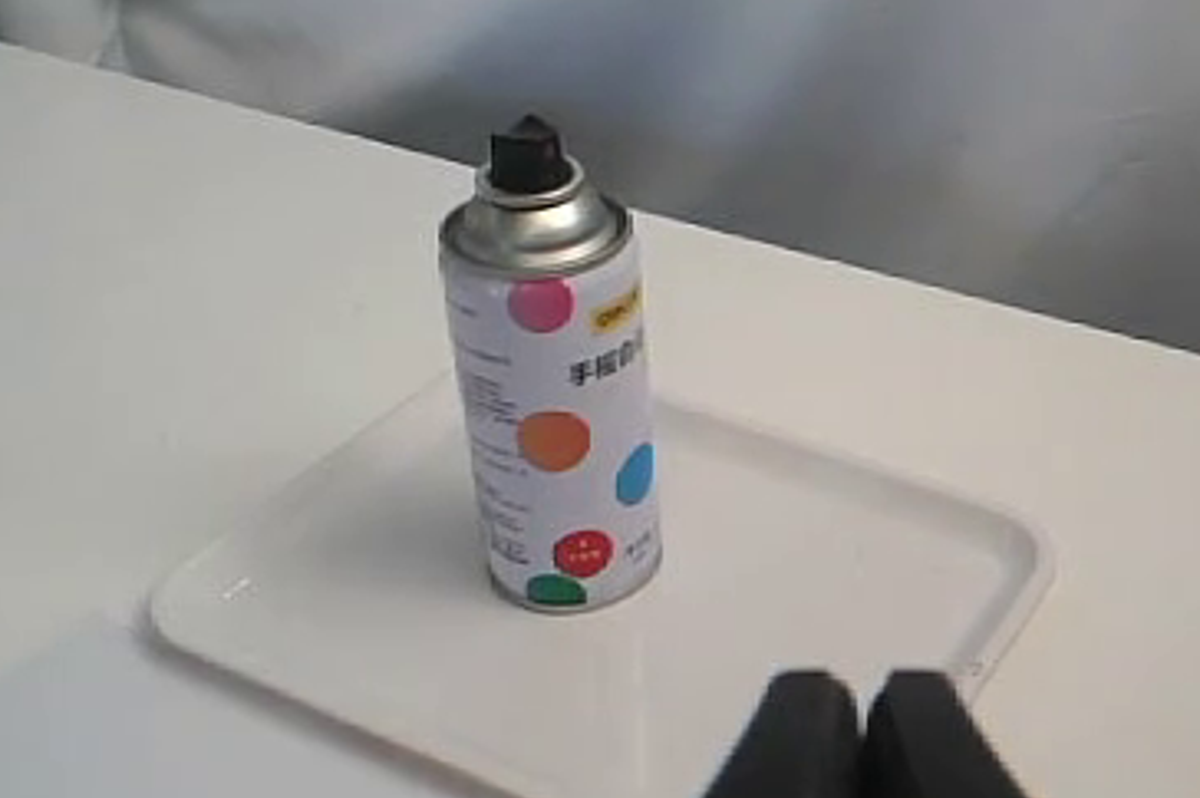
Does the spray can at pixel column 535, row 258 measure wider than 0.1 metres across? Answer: no
